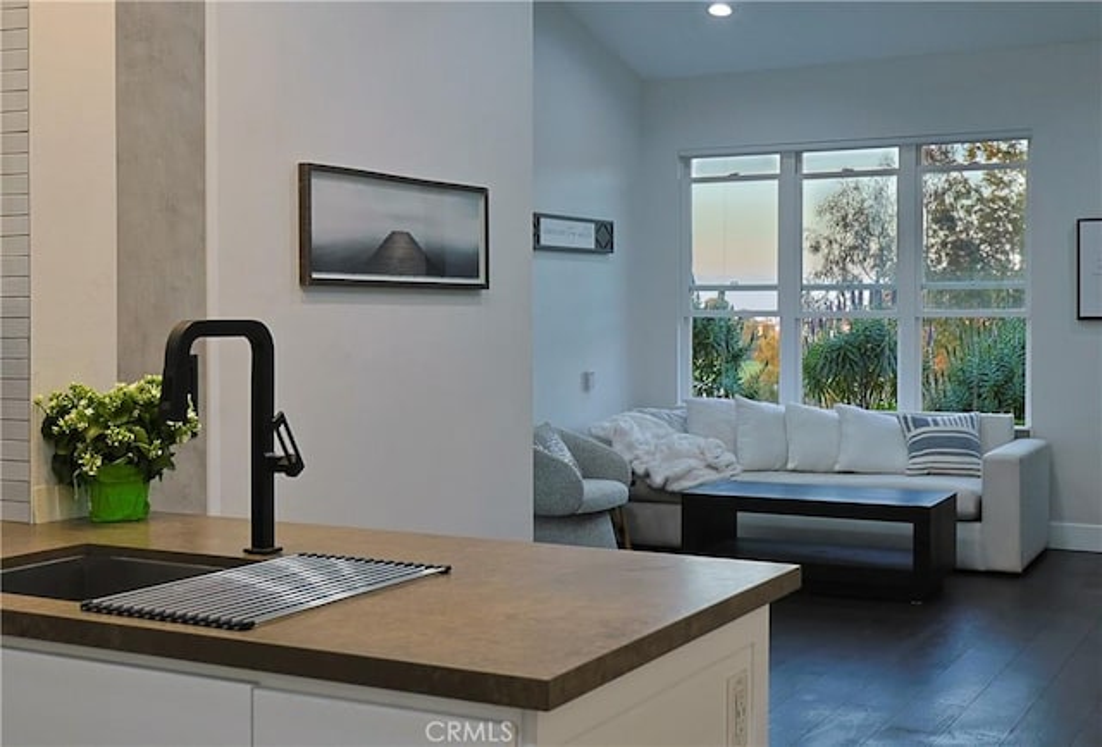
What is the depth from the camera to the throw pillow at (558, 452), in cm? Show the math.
Opposite edges: (534, 429), (582, 476)
Actual span parallel to the image plane ~ 34.5 cm
Span in pixels = sqrt((582 - 534)**2 + (476 - 429)**2) = 67 px
Focal length ~ 1410 px
Distance from the camera = focal length * actual span / span in pixels = 1410 * 34.5 / 67 = 726.0 cm
